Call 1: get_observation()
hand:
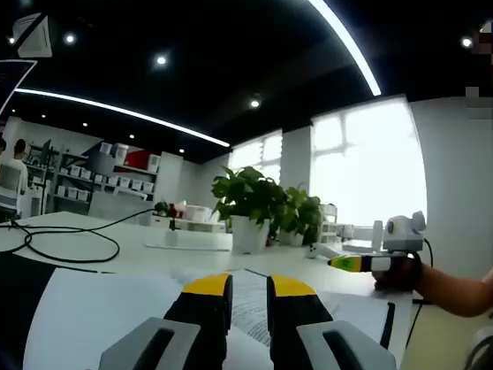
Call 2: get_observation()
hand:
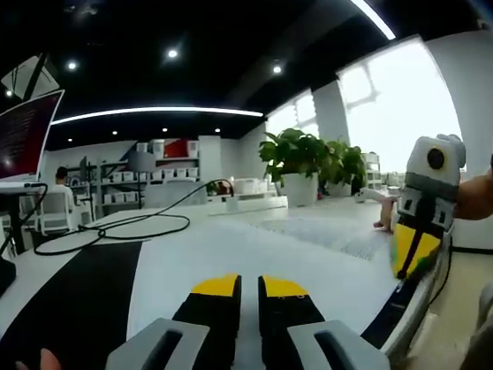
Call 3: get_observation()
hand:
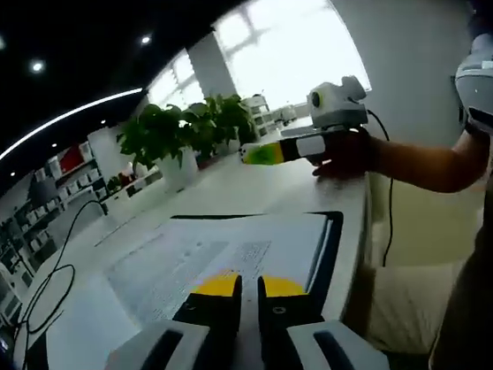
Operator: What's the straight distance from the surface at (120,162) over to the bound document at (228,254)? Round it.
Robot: 17 feet
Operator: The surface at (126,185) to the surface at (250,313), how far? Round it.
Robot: 11 feet
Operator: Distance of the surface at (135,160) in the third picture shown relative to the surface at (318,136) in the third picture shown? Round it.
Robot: 2 feet
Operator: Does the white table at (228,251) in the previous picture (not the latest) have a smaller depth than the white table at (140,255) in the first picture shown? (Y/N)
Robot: Y
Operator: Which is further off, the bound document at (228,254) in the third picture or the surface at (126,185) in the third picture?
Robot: the surface at (126,185) in the third picture
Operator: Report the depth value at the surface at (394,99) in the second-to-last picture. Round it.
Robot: 6 feet
